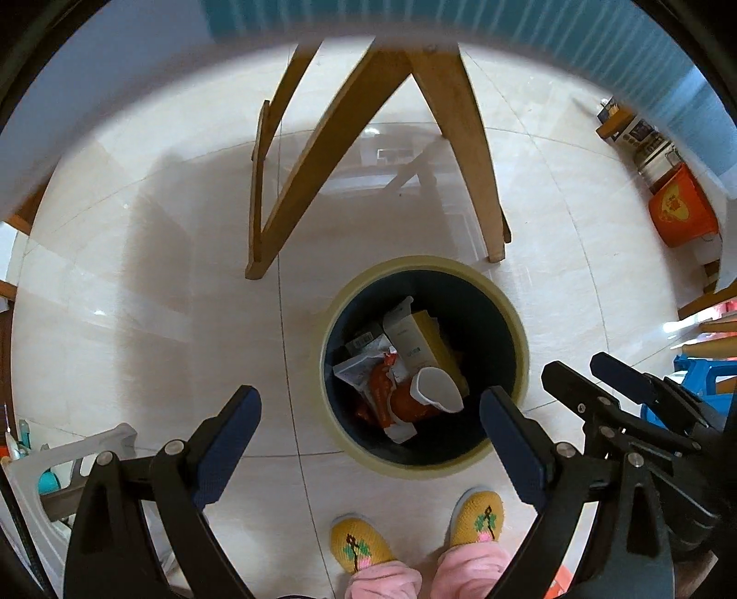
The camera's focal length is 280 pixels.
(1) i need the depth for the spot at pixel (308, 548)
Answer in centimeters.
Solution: 40.4
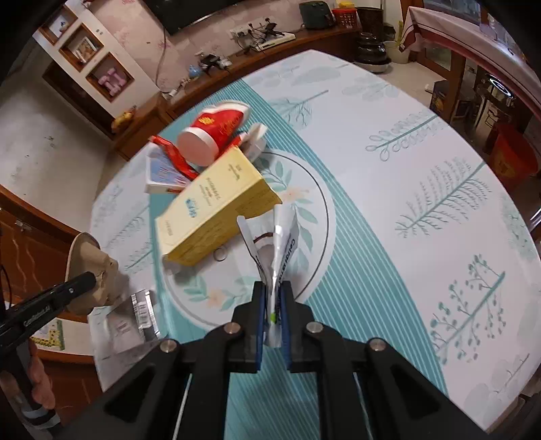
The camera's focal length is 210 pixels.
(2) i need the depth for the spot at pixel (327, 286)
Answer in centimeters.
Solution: 15.2
